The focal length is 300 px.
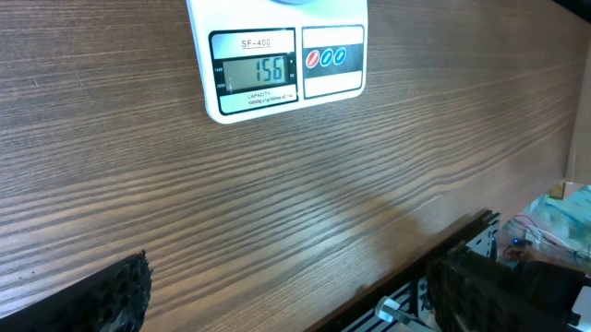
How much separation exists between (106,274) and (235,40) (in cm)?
16.5

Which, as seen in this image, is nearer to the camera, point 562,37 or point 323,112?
point 323,112

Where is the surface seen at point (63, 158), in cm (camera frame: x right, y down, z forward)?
(-13.9, -0.5, 17.6)

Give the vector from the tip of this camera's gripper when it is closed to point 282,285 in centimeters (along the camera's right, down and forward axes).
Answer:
(-1.3, 8.2, 19.7)

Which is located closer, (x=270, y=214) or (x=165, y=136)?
(x=165, y=136)

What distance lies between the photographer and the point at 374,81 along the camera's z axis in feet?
1.008

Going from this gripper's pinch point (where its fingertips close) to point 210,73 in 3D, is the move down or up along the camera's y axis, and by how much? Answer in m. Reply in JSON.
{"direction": "up", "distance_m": 0.095}

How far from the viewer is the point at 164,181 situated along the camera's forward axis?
8.32 inches

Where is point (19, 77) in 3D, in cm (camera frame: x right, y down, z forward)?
(-14.8, -4.8, 15.9)

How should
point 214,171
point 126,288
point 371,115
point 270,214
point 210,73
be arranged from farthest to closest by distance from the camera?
point 371,115 → point 270,214 → point 214,171 → point 210,73 → point 126,288

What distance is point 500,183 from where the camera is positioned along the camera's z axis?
53.5 cm

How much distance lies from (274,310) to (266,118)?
18.7 centimetres

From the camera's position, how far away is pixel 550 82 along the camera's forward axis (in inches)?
22.58

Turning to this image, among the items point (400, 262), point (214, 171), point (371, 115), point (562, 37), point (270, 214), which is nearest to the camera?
point (214, 171)

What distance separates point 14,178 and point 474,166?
52.9 centimetres

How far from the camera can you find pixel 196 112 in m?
0.214

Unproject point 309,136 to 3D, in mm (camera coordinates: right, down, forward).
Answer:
(12, -27, 275)

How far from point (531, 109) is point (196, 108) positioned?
2.001 feet

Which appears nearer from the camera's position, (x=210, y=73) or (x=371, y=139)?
(x=210, y=73)

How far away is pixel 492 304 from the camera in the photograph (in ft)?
0.230

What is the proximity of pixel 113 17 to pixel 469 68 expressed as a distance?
0.415 meters

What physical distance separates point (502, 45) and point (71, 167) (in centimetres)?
54.8

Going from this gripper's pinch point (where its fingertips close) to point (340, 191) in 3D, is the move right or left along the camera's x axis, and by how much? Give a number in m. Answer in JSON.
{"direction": "right", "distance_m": 0.046}

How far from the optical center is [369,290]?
375mm

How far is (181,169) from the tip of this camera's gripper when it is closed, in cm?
15.0

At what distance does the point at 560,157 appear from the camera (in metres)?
0.698

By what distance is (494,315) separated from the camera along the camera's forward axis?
69 millimetres
